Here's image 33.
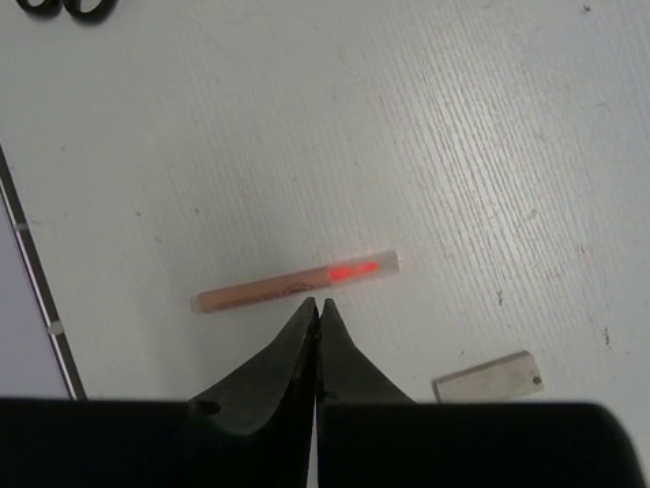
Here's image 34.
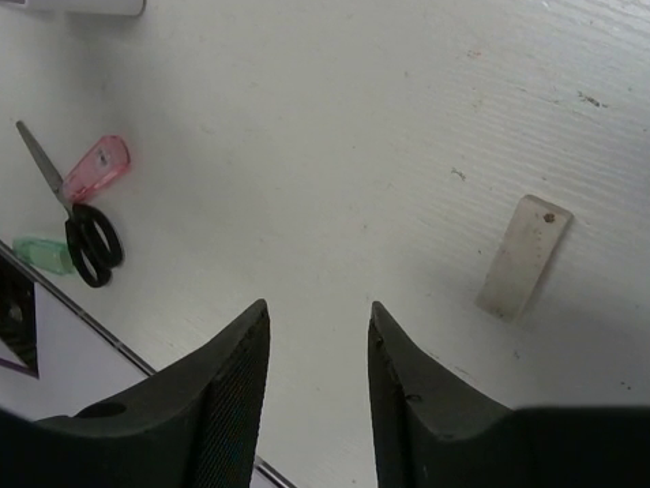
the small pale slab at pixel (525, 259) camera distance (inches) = 9
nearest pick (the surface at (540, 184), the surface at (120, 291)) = surface at (540, 184)
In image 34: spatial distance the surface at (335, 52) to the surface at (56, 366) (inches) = 17
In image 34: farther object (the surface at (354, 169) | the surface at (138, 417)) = surface at (354, 169)
